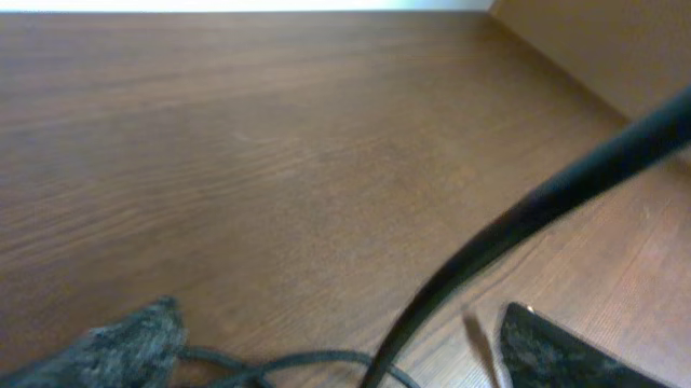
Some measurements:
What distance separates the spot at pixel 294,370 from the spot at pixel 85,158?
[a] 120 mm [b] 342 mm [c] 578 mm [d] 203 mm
d

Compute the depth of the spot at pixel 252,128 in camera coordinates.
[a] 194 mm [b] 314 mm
b

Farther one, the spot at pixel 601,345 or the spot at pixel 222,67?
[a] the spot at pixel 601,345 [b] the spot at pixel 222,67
b

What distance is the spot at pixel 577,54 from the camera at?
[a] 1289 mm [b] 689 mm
b

